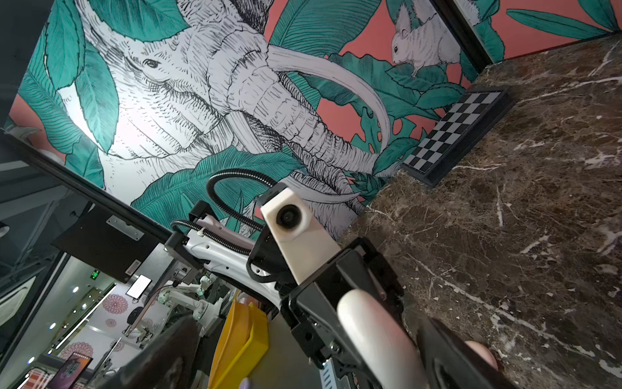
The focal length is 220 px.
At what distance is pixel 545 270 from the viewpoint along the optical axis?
0.307 m

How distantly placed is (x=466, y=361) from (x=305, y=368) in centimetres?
58.4

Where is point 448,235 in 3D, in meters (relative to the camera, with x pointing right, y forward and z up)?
(0.273, 0.449, -0.077)

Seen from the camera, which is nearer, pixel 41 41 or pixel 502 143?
pixel 502 143

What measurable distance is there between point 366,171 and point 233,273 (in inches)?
21.56

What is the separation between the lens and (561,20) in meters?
0.502

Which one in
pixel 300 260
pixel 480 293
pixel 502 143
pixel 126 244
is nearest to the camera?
pixel 300 260

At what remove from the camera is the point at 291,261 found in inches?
7.88

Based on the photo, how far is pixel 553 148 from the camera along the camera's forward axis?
1.293 ft

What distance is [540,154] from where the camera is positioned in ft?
1.333

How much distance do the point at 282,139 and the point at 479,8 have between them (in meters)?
0.608

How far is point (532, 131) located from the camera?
443mm

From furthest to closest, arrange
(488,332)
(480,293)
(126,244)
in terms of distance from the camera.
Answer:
(126,244) → (480,293) → (488,332)

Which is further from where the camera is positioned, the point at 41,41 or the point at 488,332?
the point at 41,41

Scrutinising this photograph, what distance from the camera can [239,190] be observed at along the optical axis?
0.728 metres

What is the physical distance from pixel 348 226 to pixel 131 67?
776 mm

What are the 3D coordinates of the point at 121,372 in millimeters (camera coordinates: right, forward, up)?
(-55, 62, -48)

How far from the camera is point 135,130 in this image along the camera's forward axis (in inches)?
24.74

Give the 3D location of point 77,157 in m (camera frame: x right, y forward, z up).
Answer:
(-0.671, 0.629, 0.099)

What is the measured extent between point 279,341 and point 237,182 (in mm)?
482

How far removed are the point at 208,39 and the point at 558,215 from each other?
79.4 cm

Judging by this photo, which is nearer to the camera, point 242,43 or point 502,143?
point 502,143

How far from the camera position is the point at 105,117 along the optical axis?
0.608 metres
